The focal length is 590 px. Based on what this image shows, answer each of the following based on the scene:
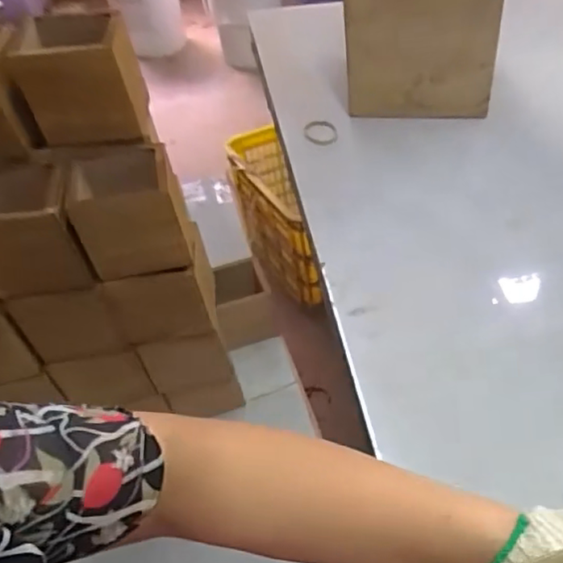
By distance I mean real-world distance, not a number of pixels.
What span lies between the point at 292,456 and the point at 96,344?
39.6 cm

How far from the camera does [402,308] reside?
58.6cm

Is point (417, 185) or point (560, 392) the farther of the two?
point (417, 185)

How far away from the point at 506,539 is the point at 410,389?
23.7 cm

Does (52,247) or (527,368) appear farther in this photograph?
(52,247)

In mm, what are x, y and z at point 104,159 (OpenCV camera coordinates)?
(-163, -114, 626)

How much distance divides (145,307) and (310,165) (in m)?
0.307

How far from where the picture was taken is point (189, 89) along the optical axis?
2.636m

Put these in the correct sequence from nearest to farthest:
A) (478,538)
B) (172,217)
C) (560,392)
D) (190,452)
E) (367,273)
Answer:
(478,538) → (190,452) → (560,392) → (172,217) → (367,273)

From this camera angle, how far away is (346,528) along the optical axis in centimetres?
31.7

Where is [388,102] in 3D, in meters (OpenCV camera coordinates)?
(0.160, -0.254, 0.857)

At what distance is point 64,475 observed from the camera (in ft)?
1.037

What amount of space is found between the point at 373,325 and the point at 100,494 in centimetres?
31.8

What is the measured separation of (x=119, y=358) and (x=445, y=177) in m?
0.456

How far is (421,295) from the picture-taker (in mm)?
595

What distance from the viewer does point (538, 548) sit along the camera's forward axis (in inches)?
10.27

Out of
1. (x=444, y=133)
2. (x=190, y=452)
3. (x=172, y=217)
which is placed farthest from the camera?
(x=444, y=133)

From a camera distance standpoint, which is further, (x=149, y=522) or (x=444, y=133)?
(x=444, y=133)

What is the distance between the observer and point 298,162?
817 millimetres

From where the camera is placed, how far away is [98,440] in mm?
339

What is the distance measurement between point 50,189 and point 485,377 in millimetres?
455

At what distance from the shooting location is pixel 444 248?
0.650 m

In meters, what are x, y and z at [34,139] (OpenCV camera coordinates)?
(-0.229, -0.133, 0.640)
